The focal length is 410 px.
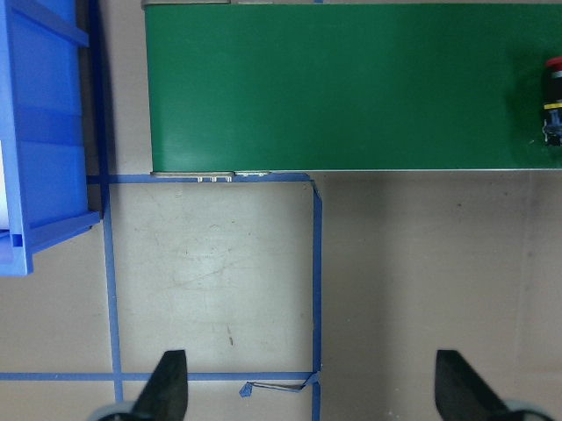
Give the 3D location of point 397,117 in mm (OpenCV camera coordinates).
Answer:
(107, -89, 383)

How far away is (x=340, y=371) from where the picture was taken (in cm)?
49.1

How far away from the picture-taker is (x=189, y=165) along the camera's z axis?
38.9cm

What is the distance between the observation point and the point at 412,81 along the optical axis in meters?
0.379

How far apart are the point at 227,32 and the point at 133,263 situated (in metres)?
0.276

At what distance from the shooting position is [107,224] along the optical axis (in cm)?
46.7

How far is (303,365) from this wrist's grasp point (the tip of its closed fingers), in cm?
35.4

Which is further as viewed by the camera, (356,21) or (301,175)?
(301,175)

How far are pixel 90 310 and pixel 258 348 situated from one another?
20.4 centimetres

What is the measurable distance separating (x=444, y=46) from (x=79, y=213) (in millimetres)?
404

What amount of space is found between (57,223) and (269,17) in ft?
0.902

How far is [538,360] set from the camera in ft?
1.604

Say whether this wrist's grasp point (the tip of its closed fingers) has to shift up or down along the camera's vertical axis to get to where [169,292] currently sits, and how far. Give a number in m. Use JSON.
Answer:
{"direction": "down", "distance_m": 0.037}

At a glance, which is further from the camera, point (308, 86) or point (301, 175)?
point (301, 175)

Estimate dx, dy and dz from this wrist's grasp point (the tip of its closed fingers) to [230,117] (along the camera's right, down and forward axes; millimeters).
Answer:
(-62, -146, 224)

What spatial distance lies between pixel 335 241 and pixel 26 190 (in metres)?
0.308

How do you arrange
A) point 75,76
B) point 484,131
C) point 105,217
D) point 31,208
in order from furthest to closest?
1. point 105,217
2. point 75,76
3. point 484,131
4. point 31,208

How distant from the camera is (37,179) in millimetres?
361

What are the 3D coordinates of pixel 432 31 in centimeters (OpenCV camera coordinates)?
(13.7, -16.6, 37.2)

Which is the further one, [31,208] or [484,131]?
[484,131]

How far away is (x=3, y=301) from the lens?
480mm

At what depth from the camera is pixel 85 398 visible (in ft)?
1.632

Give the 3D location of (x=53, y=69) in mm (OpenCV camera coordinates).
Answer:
(-220, -136, 388)

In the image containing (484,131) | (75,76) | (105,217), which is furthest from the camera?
(105,217)

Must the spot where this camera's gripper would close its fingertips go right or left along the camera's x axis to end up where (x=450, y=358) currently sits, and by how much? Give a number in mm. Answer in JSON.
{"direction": "right", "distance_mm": 43}

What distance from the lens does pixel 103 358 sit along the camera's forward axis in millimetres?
490

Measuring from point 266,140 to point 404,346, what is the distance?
0.972ft
